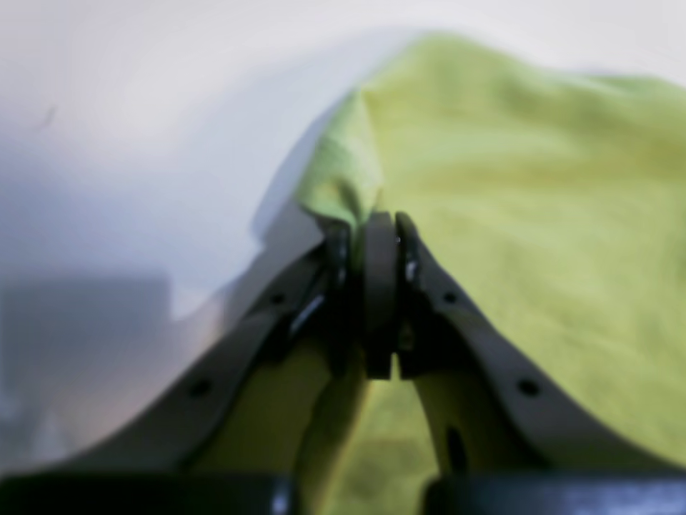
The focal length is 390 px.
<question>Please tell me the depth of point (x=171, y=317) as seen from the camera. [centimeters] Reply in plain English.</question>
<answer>In this image, the depth of point (x=171, y=317) is roughly 13.9 centimeters.</answer>
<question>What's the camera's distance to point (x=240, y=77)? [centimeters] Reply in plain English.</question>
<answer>In camera coordinates, point (x=240, y=77) has a depth of 13.0 centimeters.</answer>
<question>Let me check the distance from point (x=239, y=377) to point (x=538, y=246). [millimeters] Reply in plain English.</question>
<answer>A string stretched from point (x=239, y=377) to point (x=538, y=246) would measure 115 millimeters.</answer>
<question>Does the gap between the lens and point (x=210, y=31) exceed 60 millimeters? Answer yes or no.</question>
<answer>yes</answer>
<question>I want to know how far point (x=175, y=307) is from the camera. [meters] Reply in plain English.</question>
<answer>The distance from the camera to point (x=175, y=307) is 0.138 meters.</answer>
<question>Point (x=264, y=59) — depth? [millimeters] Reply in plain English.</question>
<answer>From the viewpoint of this photo, point (x=264, y=59) is 129 millimeters away.</answer>
